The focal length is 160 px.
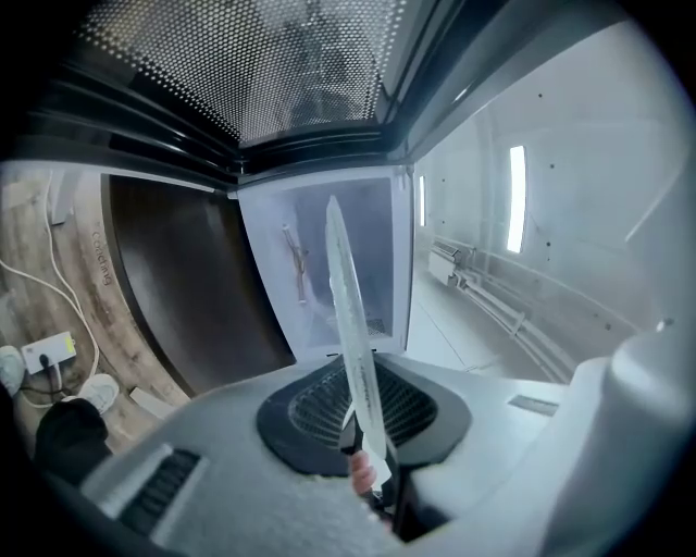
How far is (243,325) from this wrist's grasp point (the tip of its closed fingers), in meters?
0.195

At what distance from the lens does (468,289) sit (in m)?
2.514

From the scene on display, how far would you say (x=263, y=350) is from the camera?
0.246 metres

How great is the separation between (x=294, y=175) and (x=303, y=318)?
269 mm

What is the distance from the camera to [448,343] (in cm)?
210.1

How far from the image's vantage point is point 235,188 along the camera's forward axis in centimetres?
18.3

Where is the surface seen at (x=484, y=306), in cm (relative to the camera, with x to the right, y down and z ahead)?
(196.5, 47.8, 205.8)

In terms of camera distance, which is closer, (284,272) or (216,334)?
(216,334)

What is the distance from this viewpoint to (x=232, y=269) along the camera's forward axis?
200mm

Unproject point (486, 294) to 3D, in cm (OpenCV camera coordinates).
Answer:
(197.4, 29.4, 203.5)

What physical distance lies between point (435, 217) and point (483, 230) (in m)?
1.832

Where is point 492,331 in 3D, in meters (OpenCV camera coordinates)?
(2.253, 0.925, 2.122)

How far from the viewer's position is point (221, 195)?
0.177 metres

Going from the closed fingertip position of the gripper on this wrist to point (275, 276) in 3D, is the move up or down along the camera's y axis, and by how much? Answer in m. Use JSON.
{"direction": "up", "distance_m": 0.050}

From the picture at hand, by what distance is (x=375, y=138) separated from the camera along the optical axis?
0.148 metres

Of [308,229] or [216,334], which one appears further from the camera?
[308,229]

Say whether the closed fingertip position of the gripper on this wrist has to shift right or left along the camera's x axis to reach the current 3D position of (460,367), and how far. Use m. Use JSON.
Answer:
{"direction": "right", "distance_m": 1.345}

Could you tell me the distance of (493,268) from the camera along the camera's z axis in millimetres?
2614

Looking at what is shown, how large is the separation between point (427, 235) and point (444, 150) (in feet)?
7.787

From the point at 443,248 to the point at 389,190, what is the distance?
12.431ft

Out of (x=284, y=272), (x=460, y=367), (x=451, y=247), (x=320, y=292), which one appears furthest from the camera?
(x=451, y=247)

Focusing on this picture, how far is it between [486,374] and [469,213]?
306.3cm

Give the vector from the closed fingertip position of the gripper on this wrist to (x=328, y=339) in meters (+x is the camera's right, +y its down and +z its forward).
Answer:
(-0.058, 0.080, 0.209)

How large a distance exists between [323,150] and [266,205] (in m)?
0.119

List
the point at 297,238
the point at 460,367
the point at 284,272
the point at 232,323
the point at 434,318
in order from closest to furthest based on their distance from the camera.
the point at 232,323
the point at 284,272
the point at 297,238
the point at 460,367
the point at 434,318

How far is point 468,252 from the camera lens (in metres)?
2.952

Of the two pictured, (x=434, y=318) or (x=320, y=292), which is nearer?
(x=320, y=292)
